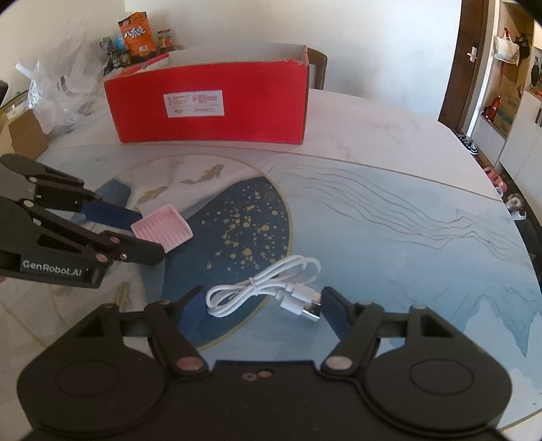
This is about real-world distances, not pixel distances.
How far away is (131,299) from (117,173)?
7.56 inches

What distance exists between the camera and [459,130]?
2.116m

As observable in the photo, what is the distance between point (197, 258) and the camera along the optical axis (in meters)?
0.194

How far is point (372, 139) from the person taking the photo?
328 mm

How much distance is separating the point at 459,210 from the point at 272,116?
252mm

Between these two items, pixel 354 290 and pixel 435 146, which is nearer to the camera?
pixel 354 290

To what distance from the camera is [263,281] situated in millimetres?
142

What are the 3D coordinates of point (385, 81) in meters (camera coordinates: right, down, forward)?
(0.543, -0.683, 0.900)

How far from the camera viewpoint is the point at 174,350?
61 mm

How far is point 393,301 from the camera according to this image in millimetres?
166

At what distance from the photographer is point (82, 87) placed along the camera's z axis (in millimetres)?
478

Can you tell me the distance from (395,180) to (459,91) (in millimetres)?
2942

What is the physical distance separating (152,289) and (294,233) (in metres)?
0.123

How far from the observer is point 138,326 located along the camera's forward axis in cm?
8.0

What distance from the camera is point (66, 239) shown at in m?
0.097

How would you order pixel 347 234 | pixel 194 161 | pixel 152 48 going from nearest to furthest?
pixel 347 234
pixel 194 161
pixel 152 48

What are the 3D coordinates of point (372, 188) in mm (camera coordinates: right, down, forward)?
(115, -47, 252)

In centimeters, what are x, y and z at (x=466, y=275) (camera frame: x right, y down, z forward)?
(18.5, 4.0, 17.5)

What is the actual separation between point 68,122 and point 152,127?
317 millimetres

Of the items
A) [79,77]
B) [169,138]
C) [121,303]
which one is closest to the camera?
[121,303]

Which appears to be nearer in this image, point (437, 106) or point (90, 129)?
point (90, 129)

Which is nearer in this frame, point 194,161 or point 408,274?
point 408,274

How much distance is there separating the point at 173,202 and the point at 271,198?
98mm
